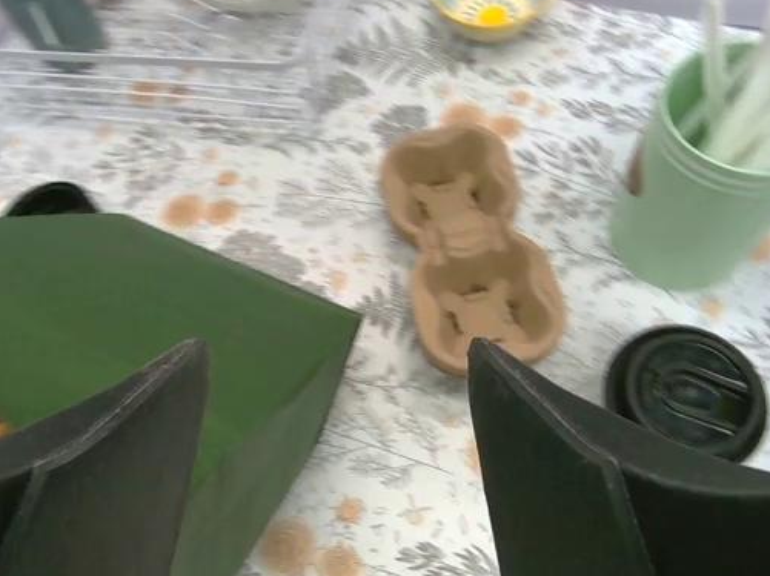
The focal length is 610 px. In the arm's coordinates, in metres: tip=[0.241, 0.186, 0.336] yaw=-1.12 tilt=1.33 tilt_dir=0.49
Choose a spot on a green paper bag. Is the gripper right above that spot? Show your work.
Green paper bag: pixel (25, 355)
Where the gripper would land: (417, 496)
Error right in the image ~ -0.151 m
Error up in the image ~ 0.034 m
Image right, in the arm's axes = (cos(yaw), sin(yaw)) = (cos(-1.12), sin(-1.12)) = (0.436, -0.900)
Image up, in the arm's axes = (-sin(yaw), cos(yaw)) = (0.900, 0.436)
Move = error right * image right + error up * image up = -0.151 * (0.436, -0.900) + 0.034 * (0.900, 0.436) = (-0.035, 0.151) m
Goal = tip + move = (0.241, 0.186) + (-0.035, 0.151) = (0.206, 0.337) m
Distance to move = sqrt((-0.035)**2 + 0.151**2) = 0.155 m
Lined up (within 0.02 m)? 0.155 >= 0.02, so no
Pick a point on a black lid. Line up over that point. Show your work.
Black lid: pixel (681, 381)
Where the gripper would land: (417, 496)
Error right in the image ~ 0.160 m
Error up in the image ~ 0.049 m
Image right, in the arm's axes = (cos(yaw), sin(yaw)) = (cos(-1.12), sin(-1.12)) = (0.436, -0.900)
Image up, in the arm's axes = (-sin(yaw), cos(yaw)) = (0.900, 0.436)
Move = error right * image right + error up * image up = 0.160 * (0.436, -0.900) + 0.049 * (0.900, 0.436) = (0.114, -0.123) m
Goal = tip + move = (0.241, 0.186) + (0.114, -0.123) = (0.355, 0.063) m
Distance to move = sqrt(0.114**2 + (-0.123)**2) = 0.168 m
Lined up to begin with (within 0.02 m)? 0.168 >= 0.02, so no
